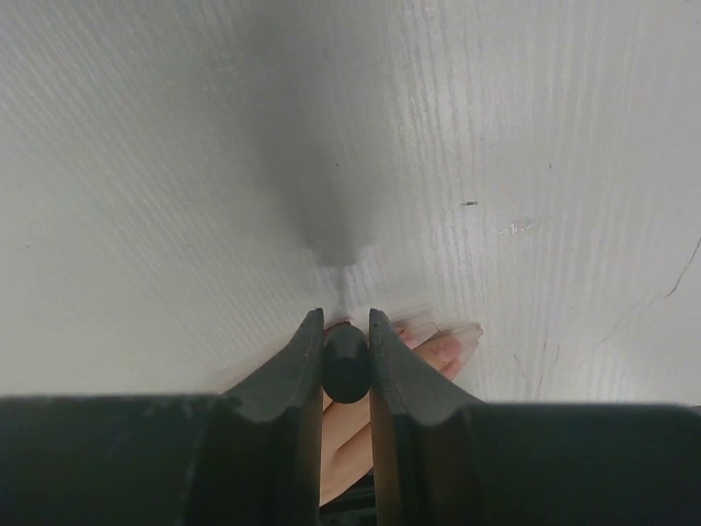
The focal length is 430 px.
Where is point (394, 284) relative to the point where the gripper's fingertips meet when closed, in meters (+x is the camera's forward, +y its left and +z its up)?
(0.021, -0.019, 0.011)

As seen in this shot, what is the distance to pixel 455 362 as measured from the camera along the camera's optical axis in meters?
0.195

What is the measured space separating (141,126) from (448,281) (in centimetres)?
12.0

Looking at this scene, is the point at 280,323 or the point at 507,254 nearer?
the point at 507,254

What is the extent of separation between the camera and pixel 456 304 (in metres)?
0.180

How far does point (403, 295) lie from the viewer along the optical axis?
175 mm

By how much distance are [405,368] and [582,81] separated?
96 millimetres

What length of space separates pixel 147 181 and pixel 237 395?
8.8cm

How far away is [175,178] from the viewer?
0.135 metres

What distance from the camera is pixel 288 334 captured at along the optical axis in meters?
0.189

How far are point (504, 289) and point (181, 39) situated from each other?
14.3cm

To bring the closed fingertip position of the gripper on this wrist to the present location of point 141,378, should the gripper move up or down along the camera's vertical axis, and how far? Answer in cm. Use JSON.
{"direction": "down", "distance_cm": 3.6}

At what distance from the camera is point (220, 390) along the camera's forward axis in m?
0.216

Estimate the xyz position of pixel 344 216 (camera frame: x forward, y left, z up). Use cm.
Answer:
(14.7, 0.3, 1.8)

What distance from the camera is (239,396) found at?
3.03 inches

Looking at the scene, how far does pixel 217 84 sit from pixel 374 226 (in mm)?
67

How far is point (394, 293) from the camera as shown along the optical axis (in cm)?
17.4

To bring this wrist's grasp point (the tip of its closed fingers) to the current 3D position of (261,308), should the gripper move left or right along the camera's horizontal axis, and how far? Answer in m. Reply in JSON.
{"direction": "left", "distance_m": 0.036}

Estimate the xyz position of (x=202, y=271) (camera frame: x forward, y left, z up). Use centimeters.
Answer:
(16.1, 5.7, -0.1)

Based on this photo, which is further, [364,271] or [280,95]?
[364,271]

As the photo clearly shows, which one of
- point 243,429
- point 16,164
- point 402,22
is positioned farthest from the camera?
point 16,164

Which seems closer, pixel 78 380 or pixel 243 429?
pixel 243 429

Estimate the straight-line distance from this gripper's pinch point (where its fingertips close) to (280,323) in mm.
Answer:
45

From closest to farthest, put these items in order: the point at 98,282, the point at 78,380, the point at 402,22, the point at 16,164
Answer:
the point at 402,22, the point at 16,164, the point at 98,282, the point at 78,380

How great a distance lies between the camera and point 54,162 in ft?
0.424

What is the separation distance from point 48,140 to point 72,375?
4.92 inches

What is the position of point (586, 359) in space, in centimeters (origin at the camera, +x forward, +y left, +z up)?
(21.2, -11.7, -4.6)
